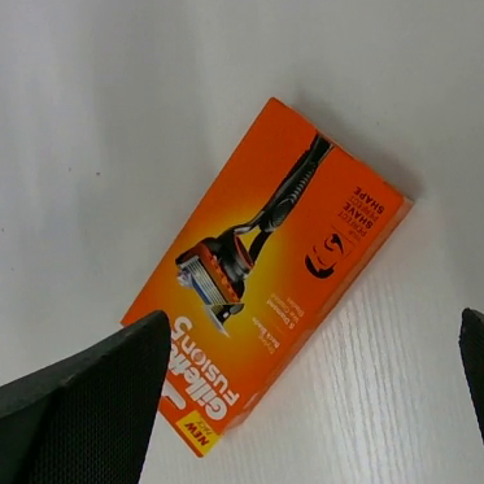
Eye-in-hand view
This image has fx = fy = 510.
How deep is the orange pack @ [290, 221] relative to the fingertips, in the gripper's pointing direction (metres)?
0.115 metres

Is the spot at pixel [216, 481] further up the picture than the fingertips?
no

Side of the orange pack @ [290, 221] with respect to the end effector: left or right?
left

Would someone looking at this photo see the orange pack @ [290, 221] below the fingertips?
no

